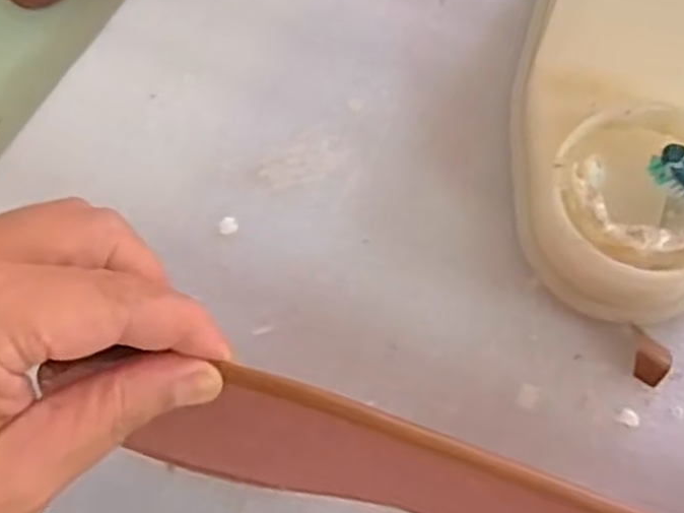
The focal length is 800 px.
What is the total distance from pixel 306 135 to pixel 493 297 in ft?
0.350

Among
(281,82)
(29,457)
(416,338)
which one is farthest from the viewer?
(281,82)

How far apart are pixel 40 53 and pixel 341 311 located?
216mm

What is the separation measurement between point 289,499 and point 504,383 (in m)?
0.091

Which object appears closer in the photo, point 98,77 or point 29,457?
point 29,457

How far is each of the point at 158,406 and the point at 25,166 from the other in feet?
0.541

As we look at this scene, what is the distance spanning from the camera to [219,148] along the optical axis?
35.3 cm

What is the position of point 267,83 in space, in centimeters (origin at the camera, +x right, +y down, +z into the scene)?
(-3.5, -8.1, 36.4)

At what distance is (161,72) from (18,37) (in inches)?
3.85

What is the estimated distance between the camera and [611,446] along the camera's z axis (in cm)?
30.9

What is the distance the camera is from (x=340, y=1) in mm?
376

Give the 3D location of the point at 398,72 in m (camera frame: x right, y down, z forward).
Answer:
(0.026, -0.086, 0.361)

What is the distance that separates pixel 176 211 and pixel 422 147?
11.1 cm

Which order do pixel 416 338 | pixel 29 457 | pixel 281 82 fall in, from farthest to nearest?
pixel 281 82
pixel 416 338
pixel 29 457

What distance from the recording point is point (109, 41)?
380mm

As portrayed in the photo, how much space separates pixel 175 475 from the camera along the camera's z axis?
0.309 meters

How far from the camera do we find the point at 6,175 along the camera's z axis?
0.354m

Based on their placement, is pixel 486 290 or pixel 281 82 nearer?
pixel 486 290

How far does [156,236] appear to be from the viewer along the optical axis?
340mm

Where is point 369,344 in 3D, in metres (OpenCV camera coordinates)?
(0.011, 0.033, 0.324)

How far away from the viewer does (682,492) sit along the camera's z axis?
0.995 feet

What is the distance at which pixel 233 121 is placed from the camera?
1.173ft
